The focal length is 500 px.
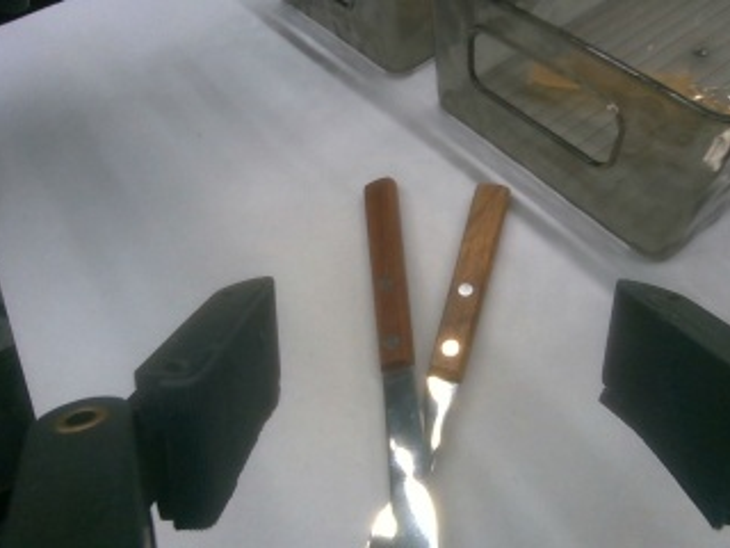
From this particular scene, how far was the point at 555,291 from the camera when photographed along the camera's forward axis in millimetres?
203

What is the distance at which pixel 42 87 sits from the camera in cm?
35.7

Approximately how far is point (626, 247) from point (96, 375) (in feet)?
0.772

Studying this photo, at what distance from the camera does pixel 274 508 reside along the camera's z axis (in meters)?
0.176

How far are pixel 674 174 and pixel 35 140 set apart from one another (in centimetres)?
35.6

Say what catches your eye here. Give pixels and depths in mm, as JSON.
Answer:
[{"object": "handles", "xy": [388, 275], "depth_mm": 208}]

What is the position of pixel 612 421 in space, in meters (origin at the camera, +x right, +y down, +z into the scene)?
(0.088, 0.052, 0.170)

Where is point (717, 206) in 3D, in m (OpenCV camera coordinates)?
(0.140, -0.027, 0.187)

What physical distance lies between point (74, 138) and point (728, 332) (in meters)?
0.353

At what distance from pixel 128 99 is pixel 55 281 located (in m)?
0.142

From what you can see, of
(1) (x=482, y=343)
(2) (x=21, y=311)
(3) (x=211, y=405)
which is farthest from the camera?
(2) (x=21, y=311)

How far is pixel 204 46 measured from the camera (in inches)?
13.92

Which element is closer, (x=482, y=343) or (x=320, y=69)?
(x=482, y=343)

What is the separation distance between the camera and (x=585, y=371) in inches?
7.17

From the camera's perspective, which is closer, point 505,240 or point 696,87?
point 505,240

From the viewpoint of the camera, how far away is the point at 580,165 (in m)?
0.202

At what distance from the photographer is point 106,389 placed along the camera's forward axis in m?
0.216

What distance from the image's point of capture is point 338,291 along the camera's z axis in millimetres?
222
